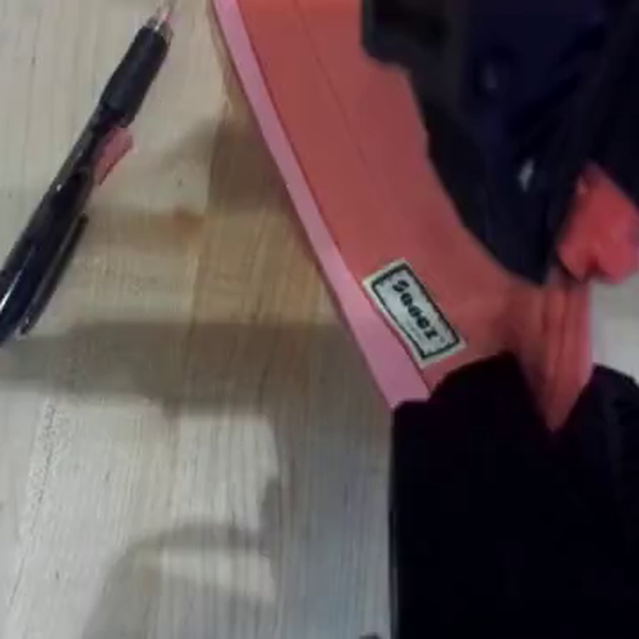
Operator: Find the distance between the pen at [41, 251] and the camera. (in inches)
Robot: It's about 8.8in away.
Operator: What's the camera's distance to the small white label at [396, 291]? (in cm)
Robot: 20.0cm or so.
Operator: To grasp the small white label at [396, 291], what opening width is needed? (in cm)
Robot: I'd say 1.5cm.
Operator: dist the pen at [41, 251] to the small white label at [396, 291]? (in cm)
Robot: Just about 12.6cm.
